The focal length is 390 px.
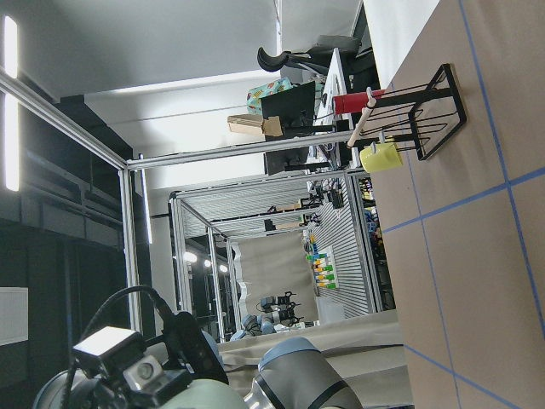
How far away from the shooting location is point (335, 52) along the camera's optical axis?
2.31 metres

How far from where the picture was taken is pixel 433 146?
2.962ft

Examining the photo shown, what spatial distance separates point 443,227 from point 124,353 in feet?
2.76

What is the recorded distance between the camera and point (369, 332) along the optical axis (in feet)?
6.21

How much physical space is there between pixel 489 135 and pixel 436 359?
26.96 inches

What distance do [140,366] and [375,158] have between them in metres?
0.76

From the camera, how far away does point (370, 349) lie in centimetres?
191.5

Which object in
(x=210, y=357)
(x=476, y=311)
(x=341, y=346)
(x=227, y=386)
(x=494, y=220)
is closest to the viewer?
(x=227, y=386)

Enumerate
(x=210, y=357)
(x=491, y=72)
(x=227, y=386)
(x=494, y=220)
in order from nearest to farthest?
1. (x=227, y=386)
2. (x=210, y=357)
3. (x=491, y=72)
4. (x=494, y=220)

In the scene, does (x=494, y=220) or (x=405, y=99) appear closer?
(x=494, y=220)

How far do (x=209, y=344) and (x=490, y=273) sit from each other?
1.947 feet

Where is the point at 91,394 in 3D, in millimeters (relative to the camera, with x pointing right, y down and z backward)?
(-139, 147, -300)

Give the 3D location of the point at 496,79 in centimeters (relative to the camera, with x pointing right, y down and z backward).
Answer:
(36.9, -20.4, -64.8)

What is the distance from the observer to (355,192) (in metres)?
2.08

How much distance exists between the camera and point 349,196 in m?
2.08

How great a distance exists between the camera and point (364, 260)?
2017 mm

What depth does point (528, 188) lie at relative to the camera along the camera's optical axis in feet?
2.00

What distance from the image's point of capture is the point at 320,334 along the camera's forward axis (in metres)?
1.96

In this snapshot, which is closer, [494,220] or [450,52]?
[494,220]

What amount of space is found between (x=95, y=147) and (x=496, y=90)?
3.518ft

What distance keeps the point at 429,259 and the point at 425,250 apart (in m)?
0.03

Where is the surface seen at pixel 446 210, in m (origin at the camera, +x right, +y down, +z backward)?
(0.397, 0.018, -0.896)

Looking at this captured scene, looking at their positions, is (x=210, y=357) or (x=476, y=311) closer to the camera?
(x=210, y=357)
